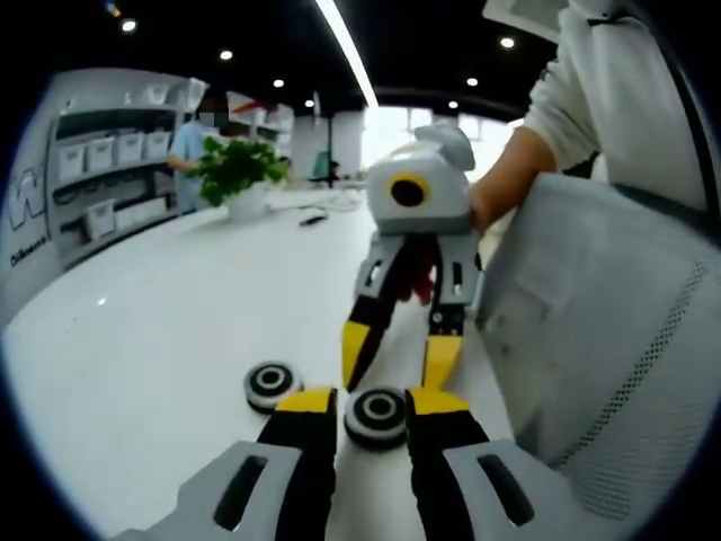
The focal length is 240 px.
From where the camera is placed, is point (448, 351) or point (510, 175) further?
point (510, 175)

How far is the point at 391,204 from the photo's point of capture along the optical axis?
0.531ft

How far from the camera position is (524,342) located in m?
0.19

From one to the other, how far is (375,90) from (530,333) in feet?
16.65

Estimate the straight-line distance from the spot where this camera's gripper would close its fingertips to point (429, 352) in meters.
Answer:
0.04

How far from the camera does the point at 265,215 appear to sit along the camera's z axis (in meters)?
0.77

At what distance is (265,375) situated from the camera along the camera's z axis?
14.1 cm

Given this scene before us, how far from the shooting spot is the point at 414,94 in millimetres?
3645

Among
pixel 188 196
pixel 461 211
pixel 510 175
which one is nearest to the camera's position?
pixel 461 211

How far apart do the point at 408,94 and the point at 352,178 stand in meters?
2.22

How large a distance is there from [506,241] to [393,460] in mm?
264

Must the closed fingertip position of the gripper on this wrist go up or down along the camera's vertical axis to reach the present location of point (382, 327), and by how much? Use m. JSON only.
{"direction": "up", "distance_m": 0.021}

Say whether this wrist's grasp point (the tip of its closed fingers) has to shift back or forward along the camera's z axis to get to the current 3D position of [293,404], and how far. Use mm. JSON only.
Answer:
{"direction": "back", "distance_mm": 31}

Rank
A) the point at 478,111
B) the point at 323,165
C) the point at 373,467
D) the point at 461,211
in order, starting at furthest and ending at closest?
the point at 478,111, the point at 323,165, the point at 461,211, the point at 373,467

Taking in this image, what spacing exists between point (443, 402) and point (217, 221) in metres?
0.90

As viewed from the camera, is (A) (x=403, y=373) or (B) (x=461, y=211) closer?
(B) (x=461, y=211)

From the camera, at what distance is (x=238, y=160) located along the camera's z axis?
59.2cm

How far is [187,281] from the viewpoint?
30.1cm

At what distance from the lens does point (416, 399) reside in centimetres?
9.0

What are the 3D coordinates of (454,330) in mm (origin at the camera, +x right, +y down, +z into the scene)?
(55, 34, 139)

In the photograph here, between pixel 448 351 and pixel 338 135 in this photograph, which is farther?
pixel 338 135

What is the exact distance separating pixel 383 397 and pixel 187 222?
3.370 feet

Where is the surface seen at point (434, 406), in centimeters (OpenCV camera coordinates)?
(2.7, 5.1, 8.2)

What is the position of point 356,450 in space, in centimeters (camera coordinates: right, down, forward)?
(-0.6, 10.3, 11.5)

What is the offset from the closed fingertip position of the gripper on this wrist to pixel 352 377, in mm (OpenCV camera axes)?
(-13, 9, 34)

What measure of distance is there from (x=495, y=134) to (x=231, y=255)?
5.75 metres

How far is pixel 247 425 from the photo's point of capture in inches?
4.73
